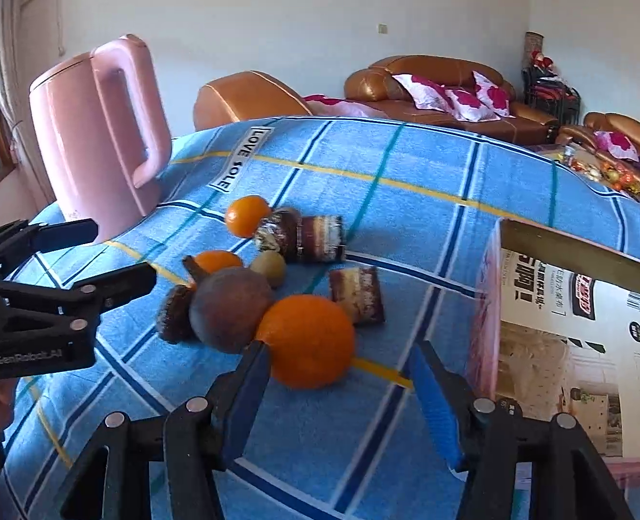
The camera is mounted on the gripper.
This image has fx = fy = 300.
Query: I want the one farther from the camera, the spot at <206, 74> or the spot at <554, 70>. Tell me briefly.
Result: That would be the spot at <554, 70>.
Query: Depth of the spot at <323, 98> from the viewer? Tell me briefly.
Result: Close to 152 centimeters.
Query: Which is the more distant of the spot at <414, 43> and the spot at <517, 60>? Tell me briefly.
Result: The spot at <517, 60> is the more distant one.
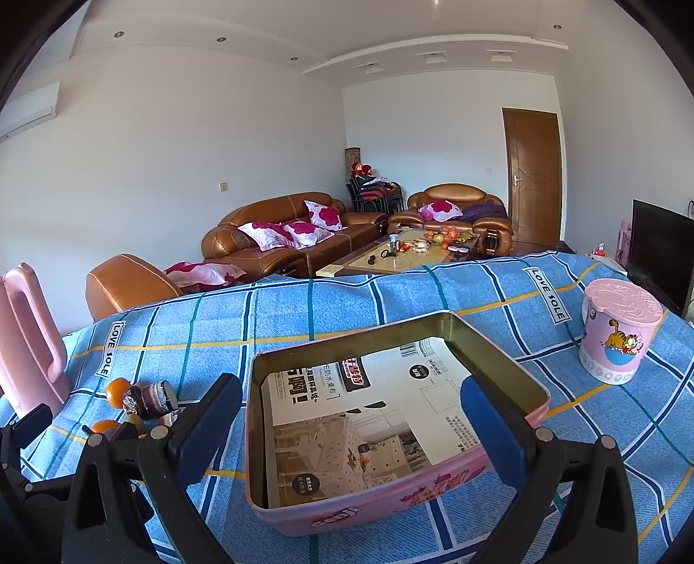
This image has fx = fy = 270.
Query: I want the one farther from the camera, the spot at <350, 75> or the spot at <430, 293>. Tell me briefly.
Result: That would be the spot at <350, 75>.
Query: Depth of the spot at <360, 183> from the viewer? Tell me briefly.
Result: Close to 381 centimeters.
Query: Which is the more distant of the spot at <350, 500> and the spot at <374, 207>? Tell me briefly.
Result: The spot at <374, 207> is the more distant one.
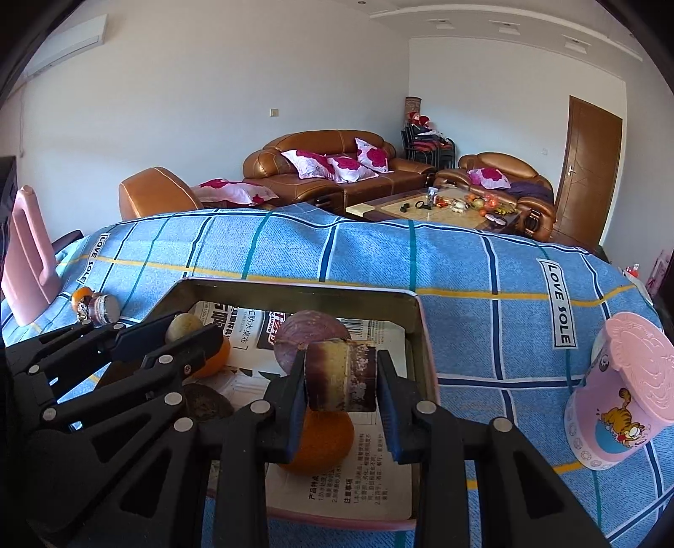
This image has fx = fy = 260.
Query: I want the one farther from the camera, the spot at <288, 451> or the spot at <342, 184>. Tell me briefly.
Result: That would be the spot at <342, 184>.
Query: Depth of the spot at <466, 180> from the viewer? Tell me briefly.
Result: Close to 267 centimeters.
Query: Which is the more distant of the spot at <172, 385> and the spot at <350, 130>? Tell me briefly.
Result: The spot at <350, 130> is the more distant one.
